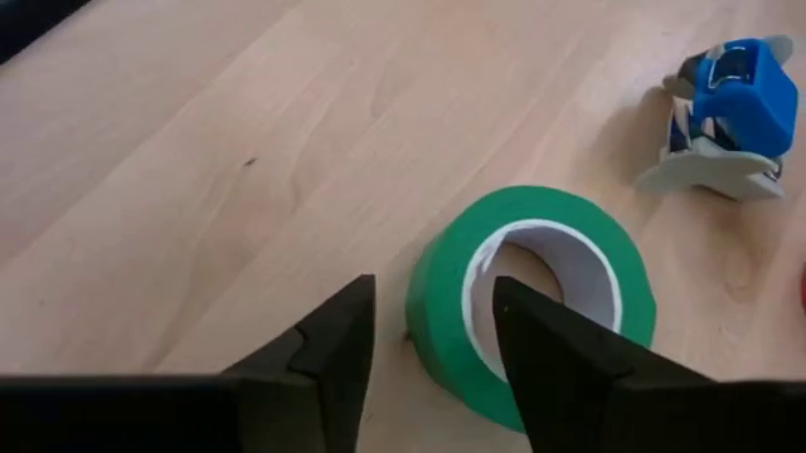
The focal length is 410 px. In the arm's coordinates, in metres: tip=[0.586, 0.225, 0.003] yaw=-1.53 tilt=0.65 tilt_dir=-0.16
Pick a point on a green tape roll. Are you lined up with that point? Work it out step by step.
Green tape roll: at (443, 312)
Where the gripper would land if lowered vertically: (440, 295)
Error right in the image ≈ -0.003 m
Error up in the image ≈ -0.005 m
Image right, in the arm's axes = (cos(yaw), sin(yaw)) = (cos(-1.53), sin(-1.53)) = (0.041, -0.999)
Image up, in the arm's axes = (-sin(yaw), cos(yaw)) = (0.999, 0.041)
Move = error right · image right + error up · image up = -0.003 · (0.041, -0.999) + (-0.005) · (0.999, 0.041) = (-0.005, 0.003) m
Target = tip + move = (0.586, 0.225) + (-0.005, 0.003) = (0.581, 0.228) m
Distance to move = √((-0.005)² + 0.003²) = 0.006 m
Lined up (within 0.02 m)? 0.006 < 0.02, so yes
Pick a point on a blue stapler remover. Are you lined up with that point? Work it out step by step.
Blue stapler remover: at (724, 120)
Where the gripper would land if lowered vertically: (440, 295)
Error right in the image ≈ 0.082 m
Error up in the image ≈ 0.050 m
Image right, in the arm's axes = (cos(yaw), sin(yaw)) = (cos(-1.53), sin(-1.53)) = (0.041, -0.999)
Image up, in the arm's axes = (-sin(yaw), cos(yaw)) = (0.999, 0.041)
Move = error right · image right + error up · image up = 0.082 · (0.041, -0.999) + 0.050 · (0.999, 0.041) = (0.053, -0.080) m
Target = tip + move = (0.586, 0.225) + (0.053, -0.080) = (0.639, 0.145) m
Distance to move = √(0.053² + (-0.080)²) = 0.096 m
Lined up (within 0.02 m)? 0.096 ≥ 0.02, so no
